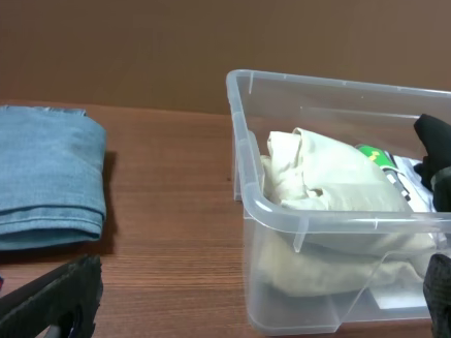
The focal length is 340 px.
Operator: To grab the blue garment at pixel [21, 153], do I steer left or right?
Robot: left
Operator: What's the lateral misalignment of the container at pixel [358, 112] relative to the jaws in millimeters?
Robot: 122 to the right
Operator: Compute the depth of the blue garment at pixel [21, 153] in camera coordinates. Answer in millimeters.
Robot: 338
Operator: Forward distance along the gripper's axis, fingertips to the container at pixel [358, 112] in millimeters?
Robot: 355
